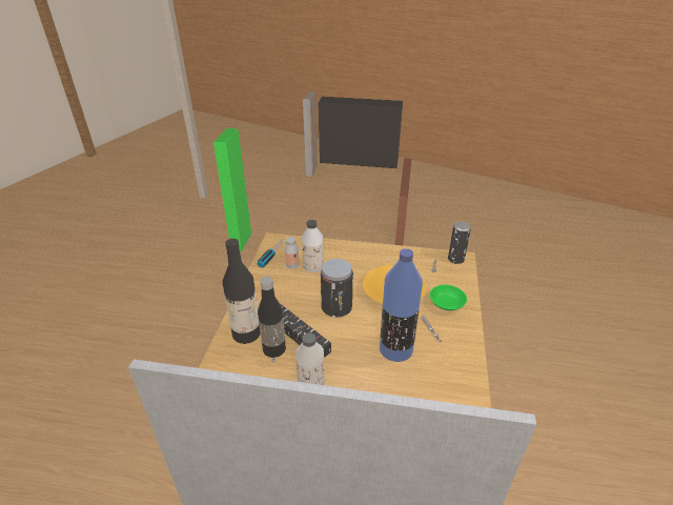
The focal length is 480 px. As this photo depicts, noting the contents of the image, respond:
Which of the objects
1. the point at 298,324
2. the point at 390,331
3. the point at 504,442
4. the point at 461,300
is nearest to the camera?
the point at 504,442

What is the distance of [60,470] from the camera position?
1.769m

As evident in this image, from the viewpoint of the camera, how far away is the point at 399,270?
1.068 meters

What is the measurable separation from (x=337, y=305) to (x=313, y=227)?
0.255 metres

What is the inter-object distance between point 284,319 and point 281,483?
0.398 m

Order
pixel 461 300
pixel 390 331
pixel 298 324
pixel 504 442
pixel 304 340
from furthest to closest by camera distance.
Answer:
pixel 461 300, pixel 298 324, pixel 390 331, pixel 304 340, pixel 504 442

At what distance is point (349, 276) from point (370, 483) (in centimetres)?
50.0

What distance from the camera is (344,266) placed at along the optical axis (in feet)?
4.204

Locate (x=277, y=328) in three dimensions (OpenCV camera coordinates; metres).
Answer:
(-0.145, 0.186, 1.166)

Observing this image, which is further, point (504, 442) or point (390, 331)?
point (390, 331)

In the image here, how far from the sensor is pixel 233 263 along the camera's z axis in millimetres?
1127

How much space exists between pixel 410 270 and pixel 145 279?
2.007 m

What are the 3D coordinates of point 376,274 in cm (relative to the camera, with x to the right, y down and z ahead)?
(12.4, 6.6, 146.6)

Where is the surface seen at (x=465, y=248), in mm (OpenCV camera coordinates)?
(402, -11, 1494)

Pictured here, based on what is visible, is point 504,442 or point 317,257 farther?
point 317,257

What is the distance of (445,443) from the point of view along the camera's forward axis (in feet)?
2.861

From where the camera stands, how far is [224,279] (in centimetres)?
115.8

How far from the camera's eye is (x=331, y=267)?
1.278m

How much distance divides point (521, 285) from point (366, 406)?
200.3cm

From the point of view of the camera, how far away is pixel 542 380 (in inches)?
82.55

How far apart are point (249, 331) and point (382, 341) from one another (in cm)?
34.2

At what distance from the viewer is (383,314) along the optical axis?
3.785ft
